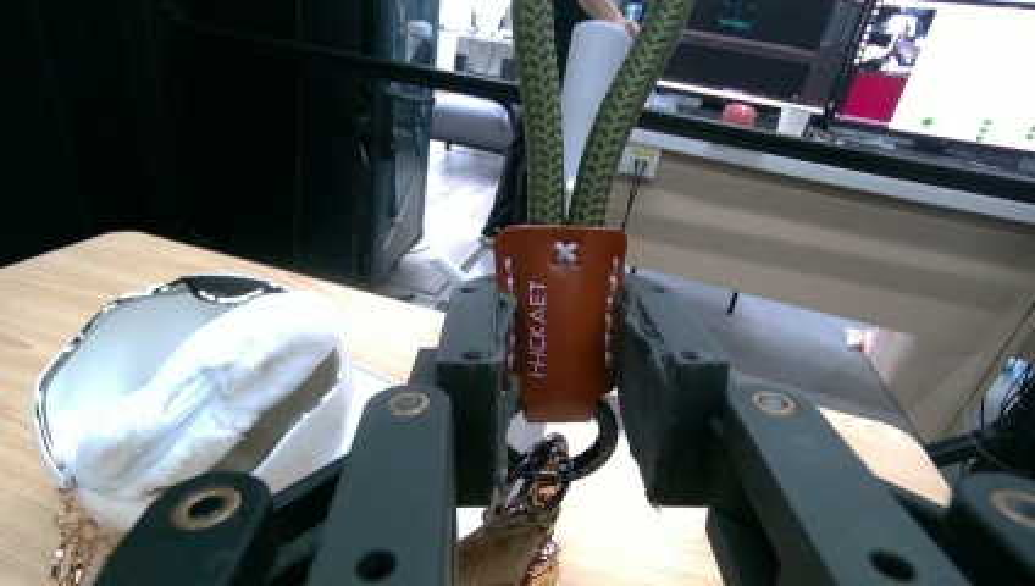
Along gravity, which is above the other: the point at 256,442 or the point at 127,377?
The point at 256,442 is higher.
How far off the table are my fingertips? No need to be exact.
I'd estimate 0.20 meters.
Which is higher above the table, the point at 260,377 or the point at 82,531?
It's the point at 260,377.
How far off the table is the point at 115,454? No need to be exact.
Its height is 0.10 meters.
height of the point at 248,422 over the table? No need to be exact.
Its height is 0.10 meters.
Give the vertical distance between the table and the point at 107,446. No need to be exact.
Its height is 0.11 meters.
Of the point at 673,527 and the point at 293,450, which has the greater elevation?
It's the point at 293,450.
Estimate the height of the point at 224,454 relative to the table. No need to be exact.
It's 0.09 meters up.
